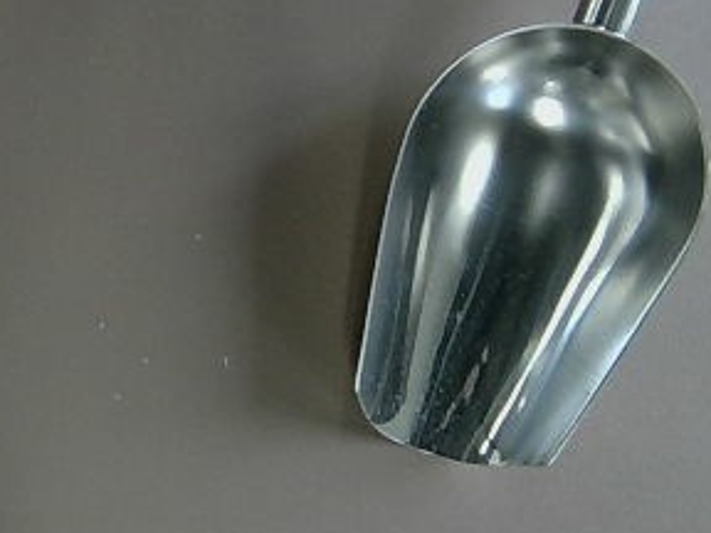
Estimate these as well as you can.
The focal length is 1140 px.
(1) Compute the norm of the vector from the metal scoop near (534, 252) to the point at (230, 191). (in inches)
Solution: 4.0 in.
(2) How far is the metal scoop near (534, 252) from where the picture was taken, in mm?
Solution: 383 mm.
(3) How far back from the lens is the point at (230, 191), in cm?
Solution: 38.5 cm.
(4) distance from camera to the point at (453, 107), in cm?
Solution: 36.8 cm.
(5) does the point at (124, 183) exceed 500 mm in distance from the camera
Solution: No.
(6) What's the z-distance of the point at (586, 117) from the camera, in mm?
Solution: 381 mm.
